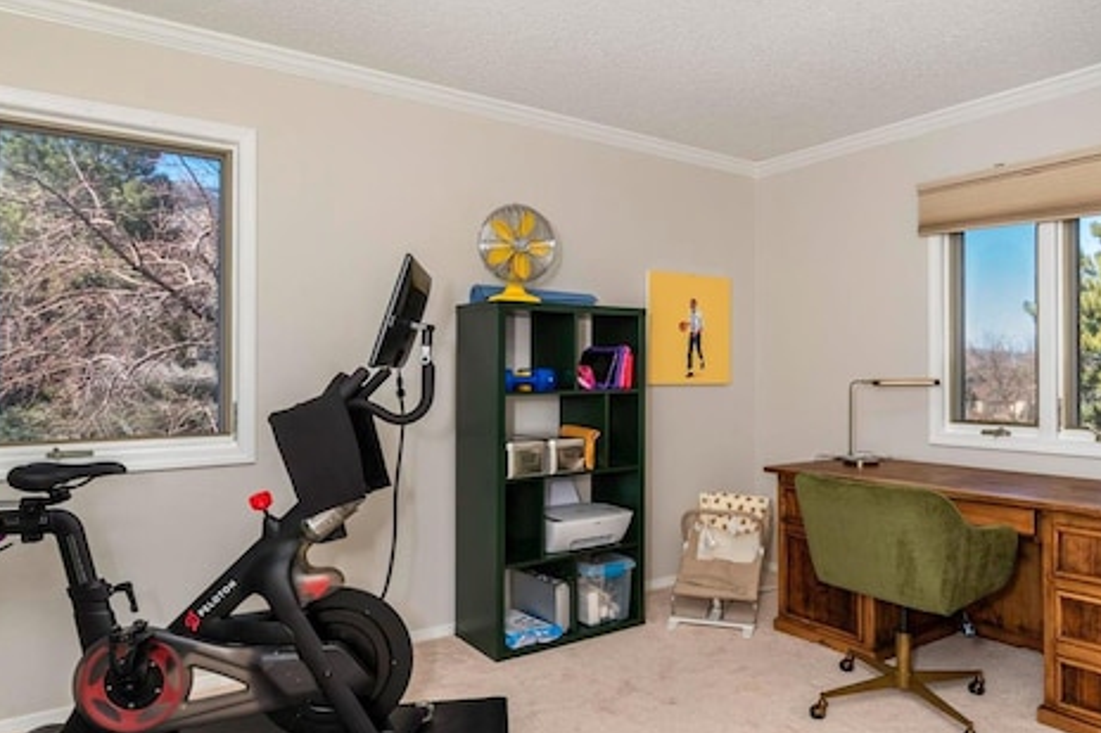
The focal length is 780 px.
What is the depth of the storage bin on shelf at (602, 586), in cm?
358.2
